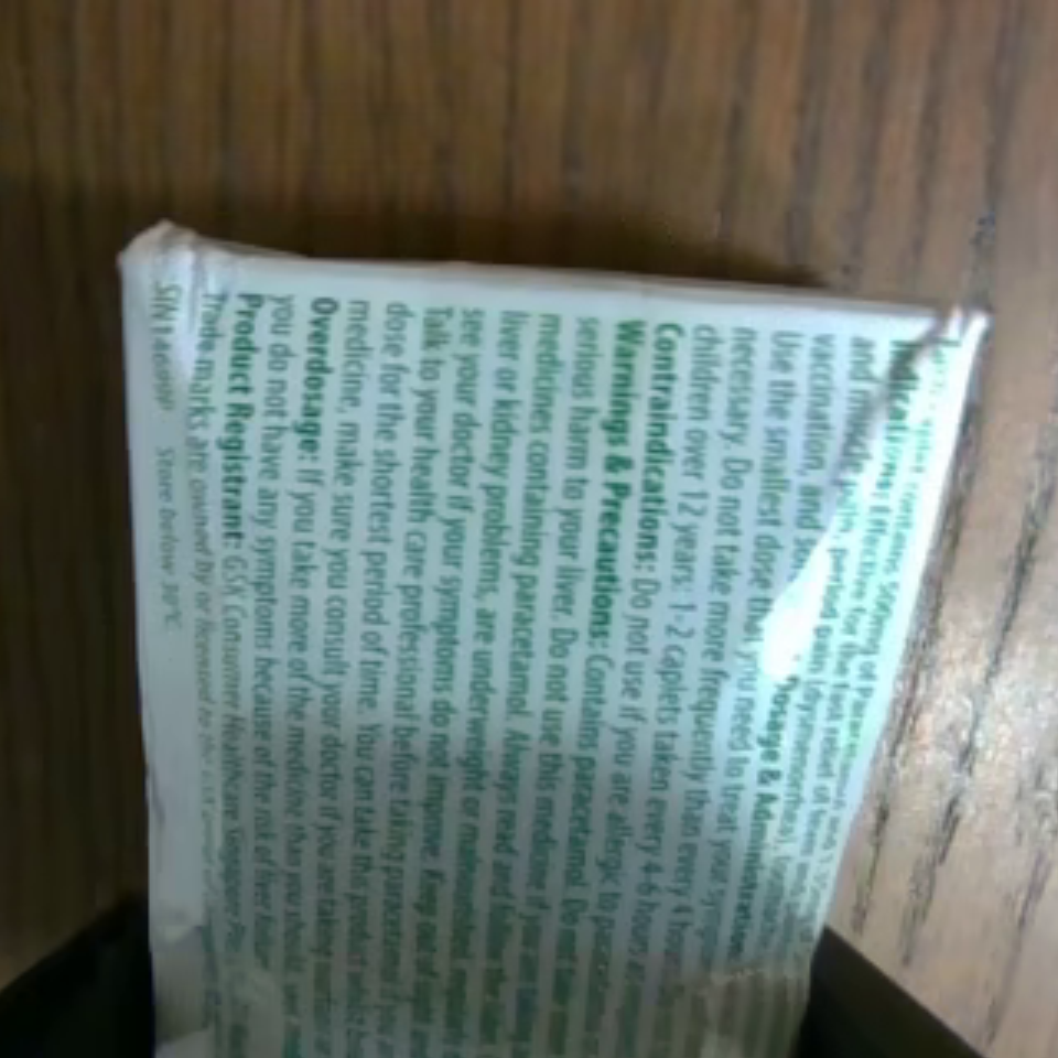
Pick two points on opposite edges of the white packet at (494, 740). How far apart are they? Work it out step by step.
Real size ≈ 5.1 cm
Edges: (142, 703), (869, 781)
Size in the image = √((869 − 142)² + (781 − 703)²) = 731 px
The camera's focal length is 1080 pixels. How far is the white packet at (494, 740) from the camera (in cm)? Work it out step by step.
Depth = focal length × real size ÷ size in the image = 1080 × 5.1 ÷ 731 = 7.5 cm
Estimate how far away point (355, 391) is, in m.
0.068
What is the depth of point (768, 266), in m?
0.083
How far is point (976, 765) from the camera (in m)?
0.095
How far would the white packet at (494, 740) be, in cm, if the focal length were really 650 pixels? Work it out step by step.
Depth = focal length × real size ÷ size in the image = 650 × 5.1 ÷ 731 = 4.5 cm
